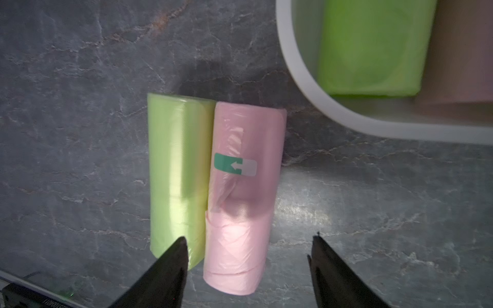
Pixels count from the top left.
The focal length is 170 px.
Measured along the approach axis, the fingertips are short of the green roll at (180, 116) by 1.8 in.
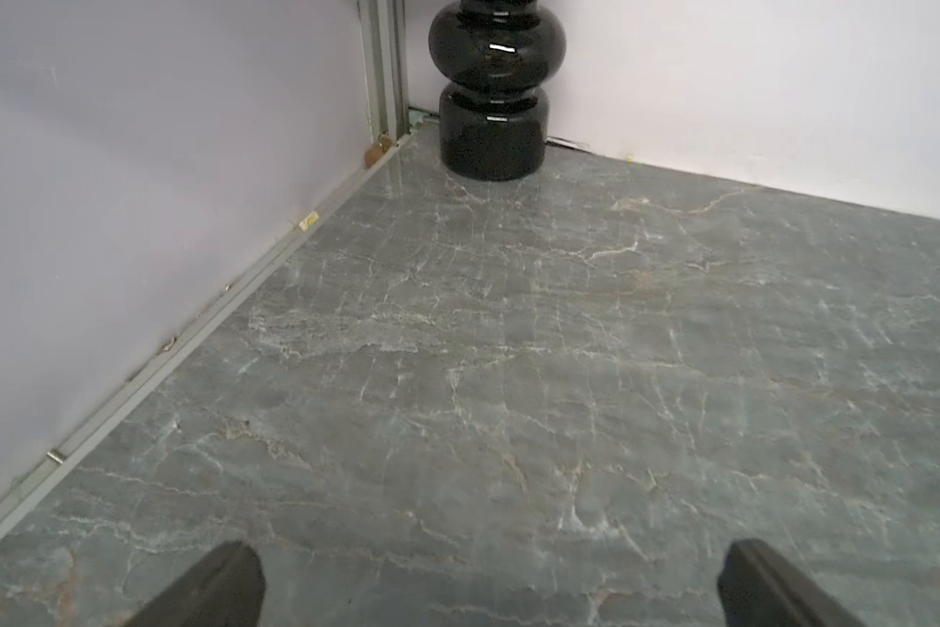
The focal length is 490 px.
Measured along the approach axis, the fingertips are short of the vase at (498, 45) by 12.2 in.
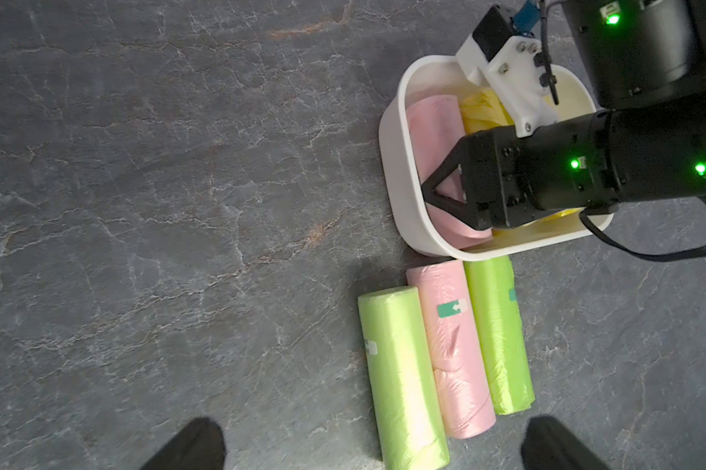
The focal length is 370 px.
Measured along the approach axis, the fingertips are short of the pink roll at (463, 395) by 5.7 in.
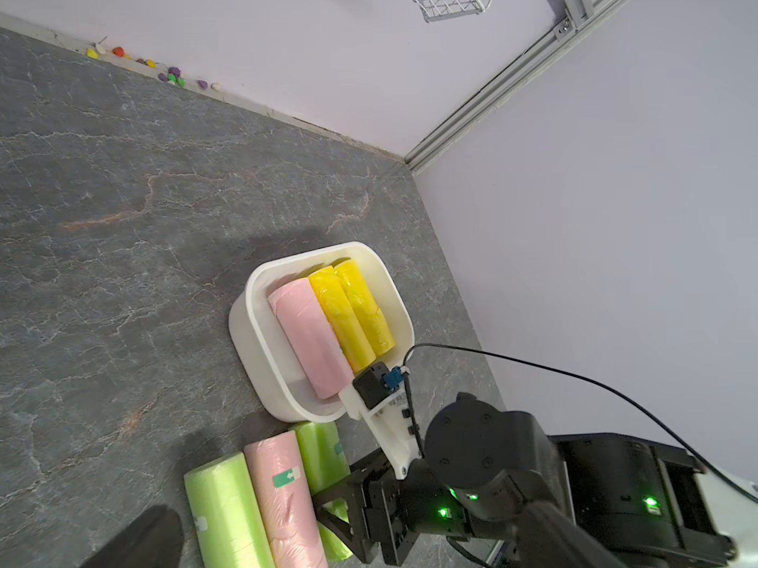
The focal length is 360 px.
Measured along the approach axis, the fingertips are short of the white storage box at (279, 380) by 8.8 in.
